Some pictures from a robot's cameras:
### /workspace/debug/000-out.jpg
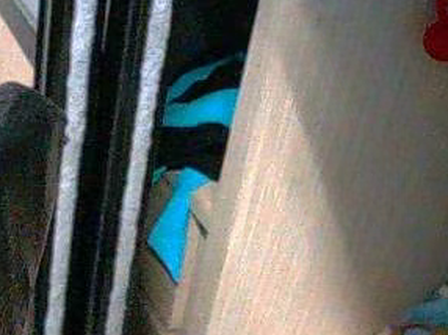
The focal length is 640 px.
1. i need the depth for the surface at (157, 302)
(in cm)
59.8
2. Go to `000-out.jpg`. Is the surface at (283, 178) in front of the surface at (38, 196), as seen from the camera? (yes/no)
no
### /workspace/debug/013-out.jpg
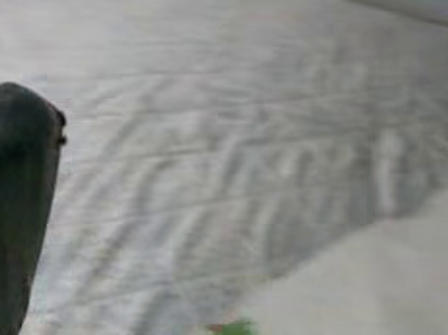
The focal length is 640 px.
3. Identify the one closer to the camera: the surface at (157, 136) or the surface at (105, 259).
surface at (105, 259)
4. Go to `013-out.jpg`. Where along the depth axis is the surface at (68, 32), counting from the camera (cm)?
98.8
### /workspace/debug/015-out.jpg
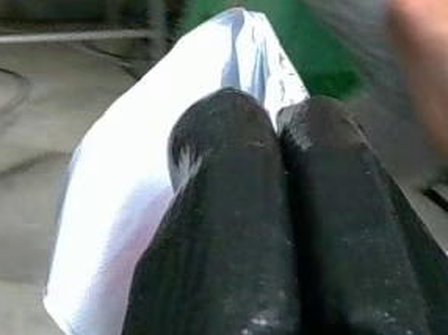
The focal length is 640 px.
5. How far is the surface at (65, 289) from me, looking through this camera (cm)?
10.0
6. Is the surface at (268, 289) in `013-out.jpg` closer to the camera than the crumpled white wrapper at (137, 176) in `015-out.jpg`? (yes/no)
no
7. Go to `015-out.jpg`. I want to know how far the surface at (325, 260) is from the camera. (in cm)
6.3
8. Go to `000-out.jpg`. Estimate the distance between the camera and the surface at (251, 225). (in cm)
50.9
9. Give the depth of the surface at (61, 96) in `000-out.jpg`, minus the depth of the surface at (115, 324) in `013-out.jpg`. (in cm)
-22.0
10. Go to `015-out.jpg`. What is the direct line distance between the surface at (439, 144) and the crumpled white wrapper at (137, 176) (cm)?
57.9
